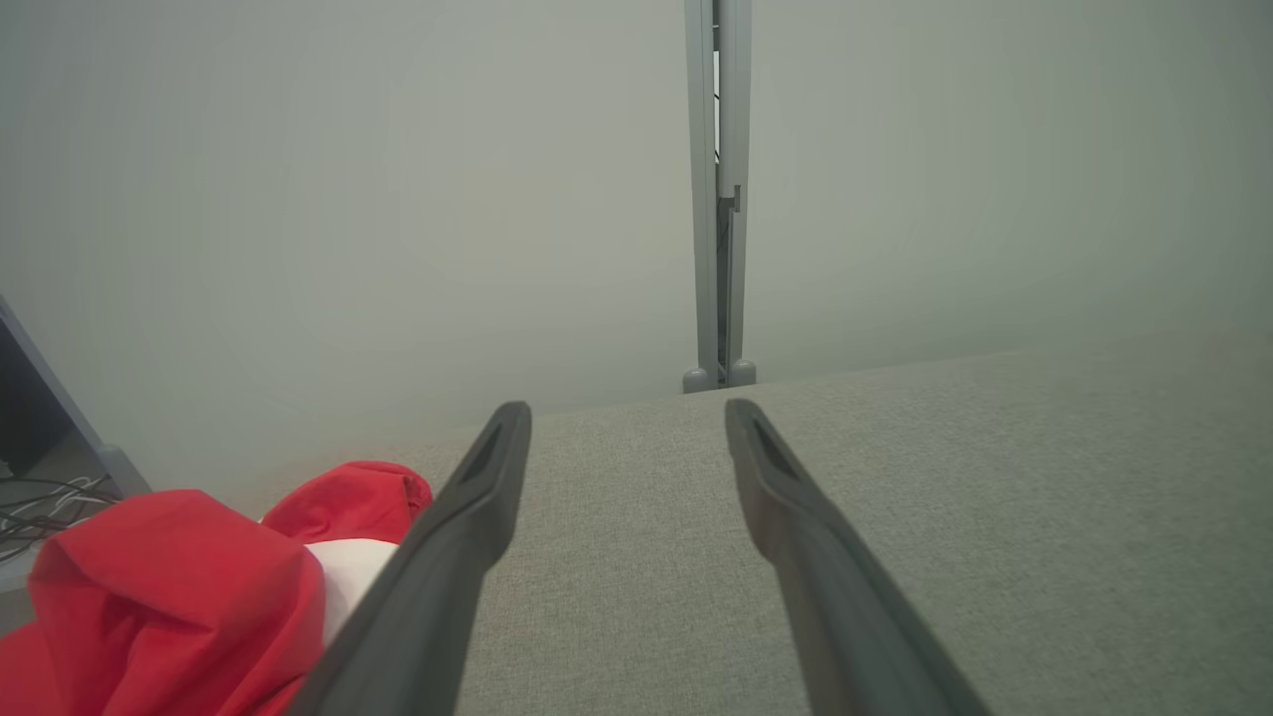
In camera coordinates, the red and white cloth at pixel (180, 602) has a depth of 0.182 m.
